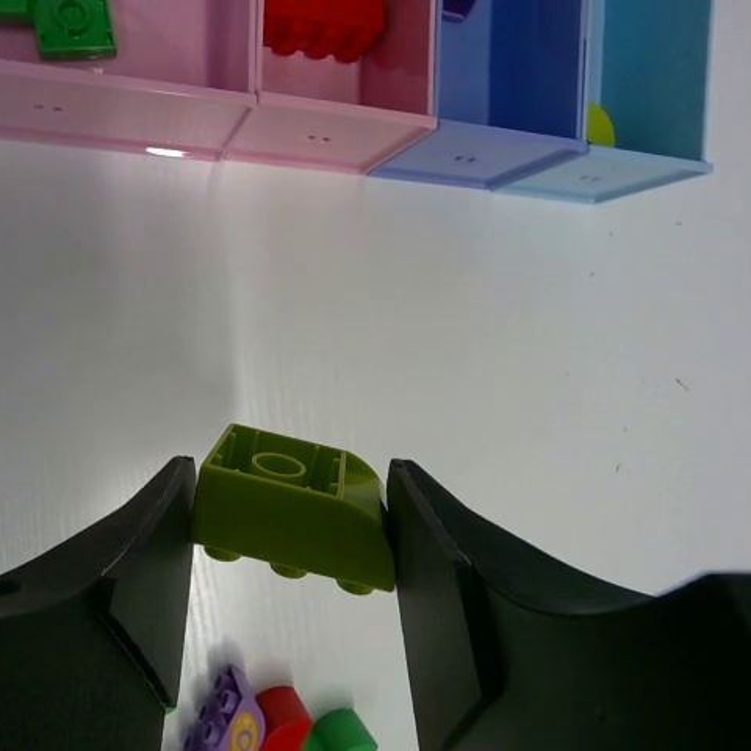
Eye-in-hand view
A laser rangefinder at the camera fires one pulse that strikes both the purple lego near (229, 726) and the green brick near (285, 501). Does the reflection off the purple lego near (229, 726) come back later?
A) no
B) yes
B
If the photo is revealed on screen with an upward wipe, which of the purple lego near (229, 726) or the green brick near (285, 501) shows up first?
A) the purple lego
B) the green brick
A
